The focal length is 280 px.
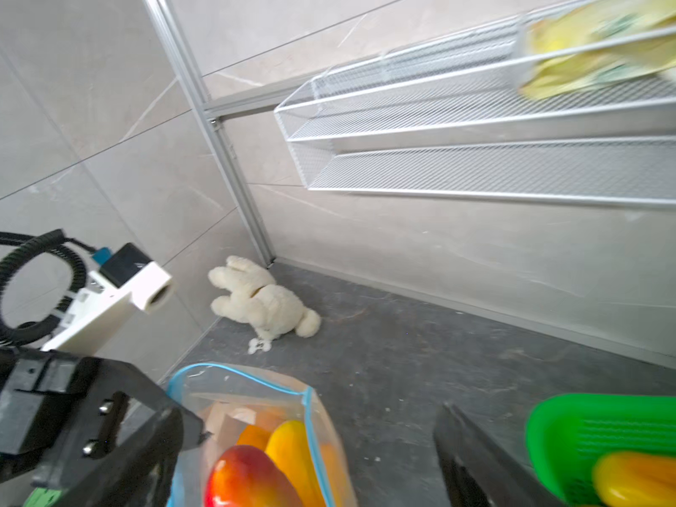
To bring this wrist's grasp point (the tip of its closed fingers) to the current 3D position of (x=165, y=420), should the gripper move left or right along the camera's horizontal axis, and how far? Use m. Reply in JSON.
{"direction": "left", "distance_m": 0.044}

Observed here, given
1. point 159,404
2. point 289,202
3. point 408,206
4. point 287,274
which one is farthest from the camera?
point 287,274

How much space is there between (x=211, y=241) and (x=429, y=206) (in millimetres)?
543

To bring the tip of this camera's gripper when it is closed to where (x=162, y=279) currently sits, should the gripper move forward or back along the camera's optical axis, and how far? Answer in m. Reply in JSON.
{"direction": "forward", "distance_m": 0.114}

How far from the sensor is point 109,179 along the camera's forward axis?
20.79 inches

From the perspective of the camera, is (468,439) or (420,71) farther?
(420,71)

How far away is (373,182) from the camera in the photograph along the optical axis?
1.378 feet

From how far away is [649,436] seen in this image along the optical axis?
32.7cm

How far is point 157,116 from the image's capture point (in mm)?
580

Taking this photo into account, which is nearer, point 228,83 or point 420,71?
point 420,71

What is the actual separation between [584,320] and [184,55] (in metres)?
0.88

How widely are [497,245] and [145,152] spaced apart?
0.70 metres

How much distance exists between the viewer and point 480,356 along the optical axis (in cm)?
49.8

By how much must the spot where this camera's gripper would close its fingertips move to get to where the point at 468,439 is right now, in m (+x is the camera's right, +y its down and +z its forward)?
(0.043, -0.005, -0.016)

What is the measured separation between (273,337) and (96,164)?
472 millimetres

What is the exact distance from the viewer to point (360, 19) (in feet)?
1.31

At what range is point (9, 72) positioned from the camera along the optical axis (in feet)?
1.30

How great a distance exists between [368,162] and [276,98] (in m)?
0.21

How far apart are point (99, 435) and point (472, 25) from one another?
0.50 m

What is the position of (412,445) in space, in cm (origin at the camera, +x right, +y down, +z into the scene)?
(10.4, 25.9, 42.1)

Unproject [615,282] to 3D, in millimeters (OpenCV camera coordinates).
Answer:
(386, 39, 435)

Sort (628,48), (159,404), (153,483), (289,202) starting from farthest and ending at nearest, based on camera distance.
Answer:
(289,202) → (628,48) → (159,404) → (153,483)

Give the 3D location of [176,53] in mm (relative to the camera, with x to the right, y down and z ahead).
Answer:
(-344, -395, 571)

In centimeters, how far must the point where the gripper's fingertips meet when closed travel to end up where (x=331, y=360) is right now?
47.8

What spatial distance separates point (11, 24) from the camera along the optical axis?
39.0 centimetres

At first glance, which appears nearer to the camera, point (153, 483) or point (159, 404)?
point (153, 483)

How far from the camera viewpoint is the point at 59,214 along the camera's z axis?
47.2 centimetres
